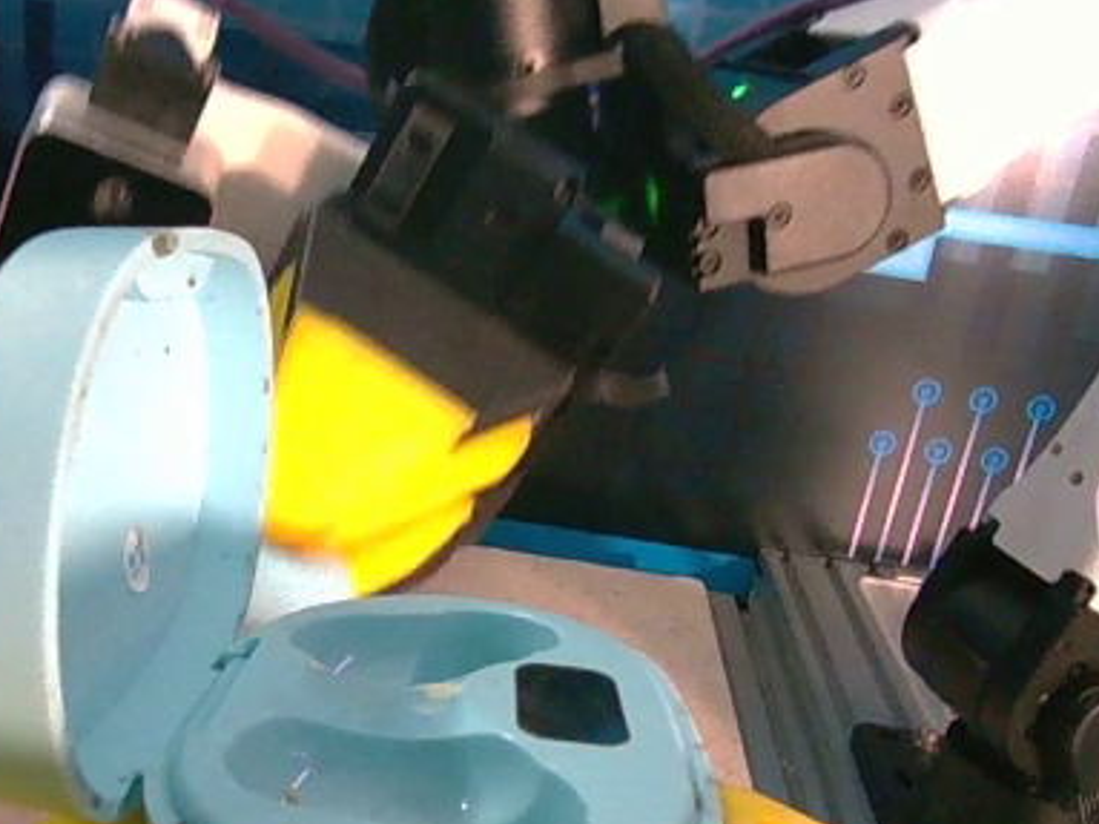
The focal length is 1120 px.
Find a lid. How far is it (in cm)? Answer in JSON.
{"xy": [50, 696], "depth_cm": 6.2}
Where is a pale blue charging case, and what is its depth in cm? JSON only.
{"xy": [431, 811], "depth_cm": 7.5}
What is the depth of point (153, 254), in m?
0.075
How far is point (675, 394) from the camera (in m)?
0.739
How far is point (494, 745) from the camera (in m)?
0.078
